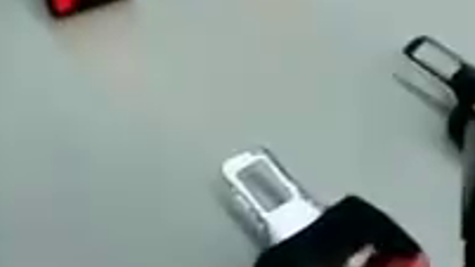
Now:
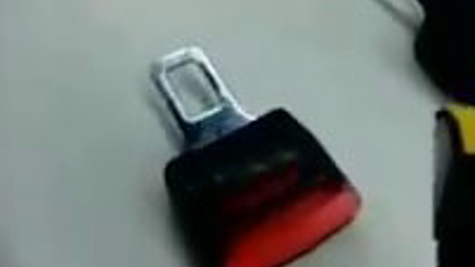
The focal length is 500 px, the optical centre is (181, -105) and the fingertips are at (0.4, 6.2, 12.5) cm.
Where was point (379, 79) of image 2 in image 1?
[422, 160]
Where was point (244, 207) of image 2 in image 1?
out of view
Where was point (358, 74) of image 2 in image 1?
[405, 158]
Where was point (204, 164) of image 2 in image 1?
[298, 252]
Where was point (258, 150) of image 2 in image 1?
[340, 233]
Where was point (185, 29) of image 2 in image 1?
[243, 130]
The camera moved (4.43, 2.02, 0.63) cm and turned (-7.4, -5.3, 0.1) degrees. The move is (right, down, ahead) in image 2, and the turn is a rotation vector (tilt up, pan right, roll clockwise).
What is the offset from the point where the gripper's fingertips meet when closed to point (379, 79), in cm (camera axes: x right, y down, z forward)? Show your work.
In image 1: (422, 160)
Lens distortion: too large to triangulate
Estimated depth ≈ 17.8 cm
Right of the camera ≈ 7.9 cm
Down from the camera ≈ 7.3 cm
From the fingertips = (right, down, depth) − fingertips = (7.9, 7.3, 17.8) − (0.4, 6.2, 12.5) = (7.5, 1.1, 5.3) cm
Between the fingers? no
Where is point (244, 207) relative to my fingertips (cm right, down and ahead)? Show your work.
In image 1: out of view, so can't triangulate
Estimated depth ≈ 11.7 cm
Right of the camera ≈ 1.7 cm
Down from the camera ≈ 8.6 cm
From the fingertips = (right, down, depth) − fingertips = (1.7, 8.6, 11.7) − (0.4, 6.2, 12.5) = (1.3, 2.4, -0.8) cm
Between the fingers? no
